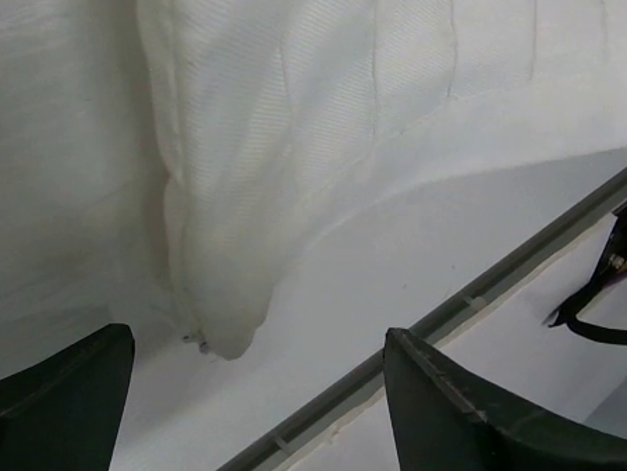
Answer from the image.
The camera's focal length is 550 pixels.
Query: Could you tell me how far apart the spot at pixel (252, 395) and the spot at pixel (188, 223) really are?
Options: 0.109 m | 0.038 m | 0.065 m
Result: 0.109 m
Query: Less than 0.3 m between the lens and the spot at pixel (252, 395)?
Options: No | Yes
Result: Yes
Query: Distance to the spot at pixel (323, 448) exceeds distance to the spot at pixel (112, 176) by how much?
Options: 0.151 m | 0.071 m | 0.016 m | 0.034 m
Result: 0.151 m
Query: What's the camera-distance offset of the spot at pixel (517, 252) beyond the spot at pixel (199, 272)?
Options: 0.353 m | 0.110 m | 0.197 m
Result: 0.197 m
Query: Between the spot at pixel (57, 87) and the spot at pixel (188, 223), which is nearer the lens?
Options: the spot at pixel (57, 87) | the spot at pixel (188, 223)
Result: the spot at pixel (57, 87)
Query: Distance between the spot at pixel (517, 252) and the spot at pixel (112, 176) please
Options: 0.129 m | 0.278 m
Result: 0.278 m
